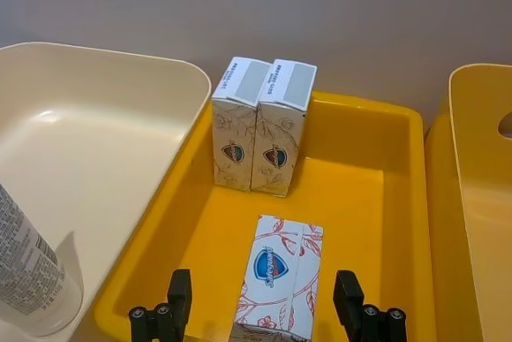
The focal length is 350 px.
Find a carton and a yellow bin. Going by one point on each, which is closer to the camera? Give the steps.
Carton: pixel (273, 322), depth ~ 15.0 cm
Yellow bin: pixel (359, 174), depth ~ 34.2 cm
Depths: 15.0 < 34.2
Closer to the camera: carton
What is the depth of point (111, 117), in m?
0.397
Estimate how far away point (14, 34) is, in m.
0.367
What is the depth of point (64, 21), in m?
0.339
